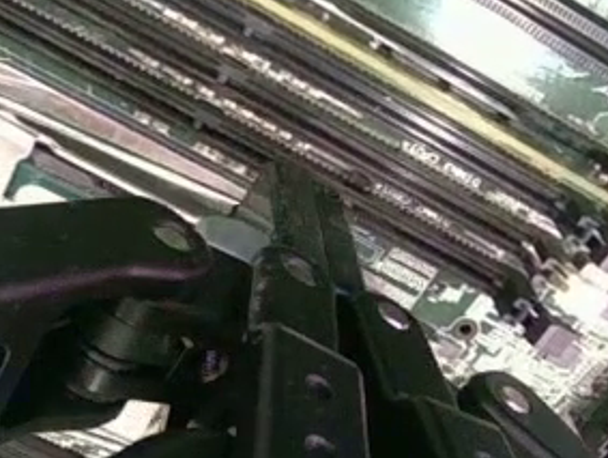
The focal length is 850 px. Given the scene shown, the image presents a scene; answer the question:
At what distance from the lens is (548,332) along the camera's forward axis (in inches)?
6.64

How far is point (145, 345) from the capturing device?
10.5cm

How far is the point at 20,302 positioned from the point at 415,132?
0.10 metres

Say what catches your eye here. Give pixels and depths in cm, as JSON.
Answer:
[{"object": "socket", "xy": [1, 136], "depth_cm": 16.5}]

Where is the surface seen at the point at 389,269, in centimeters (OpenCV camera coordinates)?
(1.8, 0.9, 18.5)

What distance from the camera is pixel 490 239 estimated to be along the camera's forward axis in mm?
178

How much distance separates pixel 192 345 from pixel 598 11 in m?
0.10

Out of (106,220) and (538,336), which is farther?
(538,336)

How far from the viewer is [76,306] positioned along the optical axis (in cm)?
9.9

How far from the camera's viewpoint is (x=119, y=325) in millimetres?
103

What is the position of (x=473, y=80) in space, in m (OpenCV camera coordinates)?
(0.032, -0.028, 0.166)

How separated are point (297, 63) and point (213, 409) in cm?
8.4

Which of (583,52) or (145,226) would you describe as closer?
(145,226)

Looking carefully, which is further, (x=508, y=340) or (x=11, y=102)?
(x=508, y=340)

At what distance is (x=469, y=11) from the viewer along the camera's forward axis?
6.37 inches

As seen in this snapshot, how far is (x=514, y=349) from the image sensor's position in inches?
7.60

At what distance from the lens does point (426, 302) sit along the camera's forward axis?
18.8cm

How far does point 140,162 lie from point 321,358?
0.09 m
